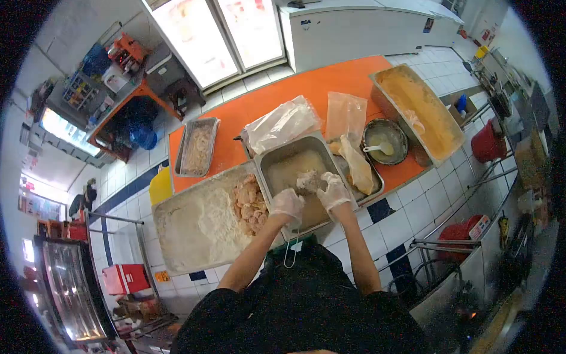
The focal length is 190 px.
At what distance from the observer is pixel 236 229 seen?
71.0 centimetres

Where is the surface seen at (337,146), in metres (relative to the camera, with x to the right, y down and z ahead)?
(0.226, -0.127, 0.738)

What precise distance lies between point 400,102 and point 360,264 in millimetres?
782

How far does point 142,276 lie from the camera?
1379 millimetres

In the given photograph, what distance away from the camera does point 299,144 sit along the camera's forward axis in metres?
0.746

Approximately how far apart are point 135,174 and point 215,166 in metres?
1.899

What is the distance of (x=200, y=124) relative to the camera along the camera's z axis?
849mm

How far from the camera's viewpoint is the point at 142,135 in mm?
1889

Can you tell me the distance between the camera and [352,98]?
66.2 centimetres

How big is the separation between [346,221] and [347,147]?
0.793ft

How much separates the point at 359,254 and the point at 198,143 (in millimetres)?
820

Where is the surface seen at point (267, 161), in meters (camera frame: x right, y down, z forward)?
(-0.064, -0.063, 0.753)

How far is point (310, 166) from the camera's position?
2.332 ft

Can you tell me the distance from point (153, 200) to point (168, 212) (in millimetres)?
461

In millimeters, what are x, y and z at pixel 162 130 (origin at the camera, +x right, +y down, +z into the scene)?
(-1484, -562, 1861)

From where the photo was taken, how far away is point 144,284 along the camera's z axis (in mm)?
1351

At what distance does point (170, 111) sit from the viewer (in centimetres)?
182.7

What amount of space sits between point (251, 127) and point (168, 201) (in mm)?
478
